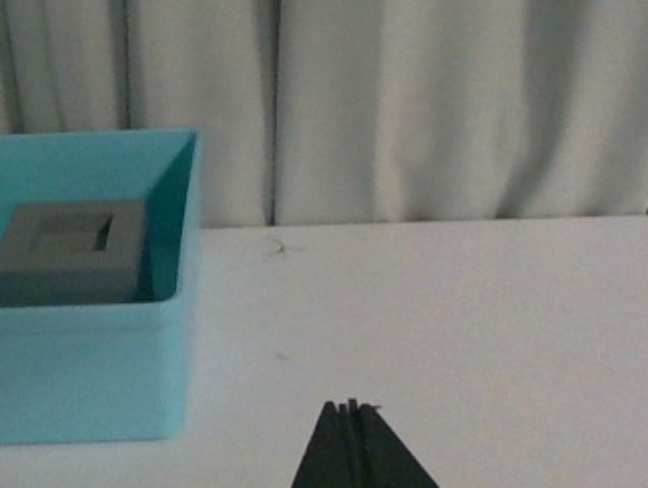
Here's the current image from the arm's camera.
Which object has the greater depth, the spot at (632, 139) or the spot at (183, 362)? the spot at (632, 139)
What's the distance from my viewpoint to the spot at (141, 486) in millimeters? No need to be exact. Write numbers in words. four hundred thirty-six millimetres
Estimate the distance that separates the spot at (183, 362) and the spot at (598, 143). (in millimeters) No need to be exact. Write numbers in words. four hundred millimetres
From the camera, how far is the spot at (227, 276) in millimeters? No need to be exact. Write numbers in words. six hundred seventeen millimetres
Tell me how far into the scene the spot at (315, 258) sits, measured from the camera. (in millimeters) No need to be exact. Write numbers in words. six hundred forty-three millimetres
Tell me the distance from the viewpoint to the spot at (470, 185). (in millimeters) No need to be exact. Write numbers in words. six hundred eighty-five millimetres
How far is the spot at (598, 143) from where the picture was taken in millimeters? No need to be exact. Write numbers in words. six hundred sixty-eight millimetres
